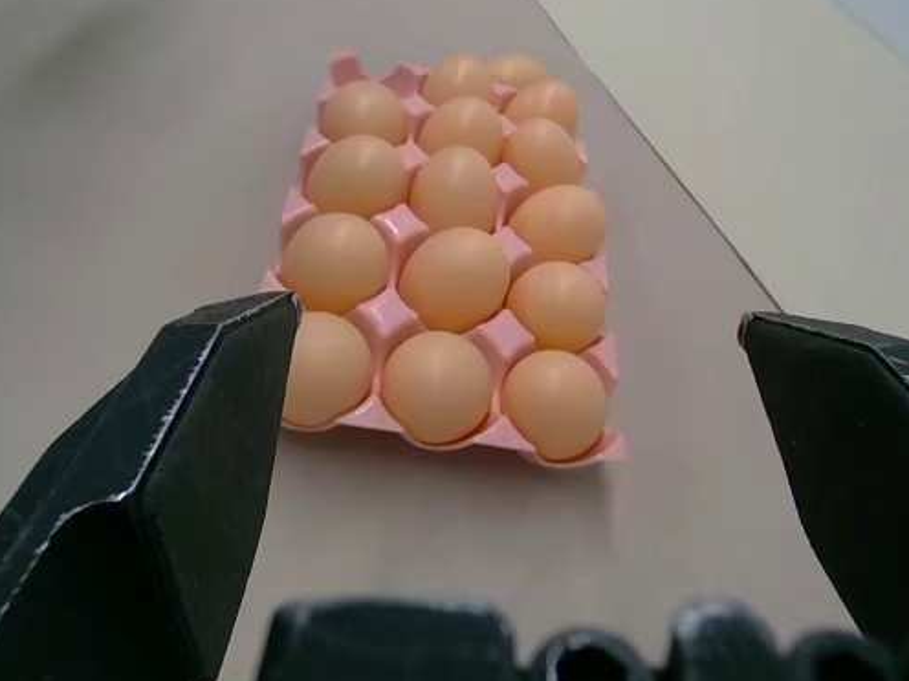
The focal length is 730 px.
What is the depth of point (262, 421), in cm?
8.5
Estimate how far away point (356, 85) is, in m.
0.350
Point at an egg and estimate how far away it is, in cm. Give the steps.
Pixel: (437, 379)
Opposite edges: (402, 345), (475, 427)
Apparent size = √((475 - 402)² + (427 - 345)²) = 110 px
Actual size ≈ 3.8 cm
Distance from the camera = focal length × actual size / apparent size = 730 × 3.8 / 110 = 25.2 cm
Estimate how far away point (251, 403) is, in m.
0.081
